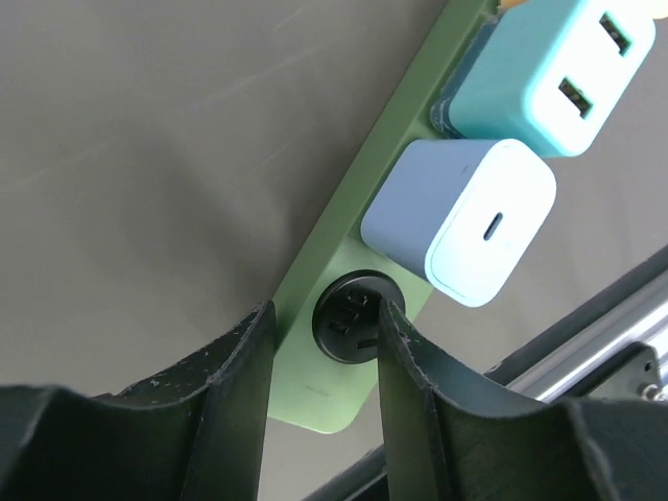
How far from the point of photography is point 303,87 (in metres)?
0.152

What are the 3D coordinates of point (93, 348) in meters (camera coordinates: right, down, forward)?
(-0.090, 0.035, 0.151)

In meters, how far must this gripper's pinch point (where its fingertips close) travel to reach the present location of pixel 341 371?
0.026

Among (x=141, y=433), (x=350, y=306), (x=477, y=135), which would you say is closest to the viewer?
(x=141, y=433)

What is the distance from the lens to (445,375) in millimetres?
83

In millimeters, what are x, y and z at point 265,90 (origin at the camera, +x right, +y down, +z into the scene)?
(-25, -59, 148)

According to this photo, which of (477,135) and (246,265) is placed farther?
(246,265)

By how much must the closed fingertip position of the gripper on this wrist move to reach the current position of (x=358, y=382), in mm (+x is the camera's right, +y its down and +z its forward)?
(13, 30, 11)

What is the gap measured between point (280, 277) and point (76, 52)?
0.102 m

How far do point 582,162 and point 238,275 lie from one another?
0.180m

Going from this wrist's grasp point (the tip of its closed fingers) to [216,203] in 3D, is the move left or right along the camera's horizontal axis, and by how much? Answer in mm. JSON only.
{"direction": "left", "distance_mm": 40}

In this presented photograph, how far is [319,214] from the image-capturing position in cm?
16.7

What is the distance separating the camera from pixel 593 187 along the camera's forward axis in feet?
0.705

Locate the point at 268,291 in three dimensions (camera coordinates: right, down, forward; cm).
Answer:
(-2.7, 1.6, 16.9)

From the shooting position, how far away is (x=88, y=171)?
136mm

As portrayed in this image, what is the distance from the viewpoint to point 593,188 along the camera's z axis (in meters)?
0.215

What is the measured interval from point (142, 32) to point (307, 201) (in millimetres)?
79

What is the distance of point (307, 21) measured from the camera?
146mm

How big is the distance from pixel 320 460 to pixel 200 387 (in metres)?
0.152

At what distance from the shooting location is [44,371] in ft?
0.484

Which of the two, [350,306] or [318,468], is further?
[318,468]

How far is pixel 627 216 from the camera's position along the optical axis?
0.230 metres

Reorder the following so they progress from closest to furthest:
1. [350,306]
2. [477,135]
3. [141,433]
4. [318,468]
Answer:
[141,433], [477,135], [350,306], [318,468]

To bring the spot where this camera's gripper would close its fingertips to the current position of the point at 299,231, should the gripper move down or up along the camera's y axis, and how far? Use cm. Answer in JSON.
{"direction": "up", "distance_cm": 2.9}

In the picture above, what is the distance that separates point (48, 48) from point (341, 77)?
0.096 metres

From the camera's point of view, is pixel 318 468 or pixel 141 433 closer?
pixel 141 433

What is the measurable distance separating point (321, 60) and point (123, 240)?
98mm
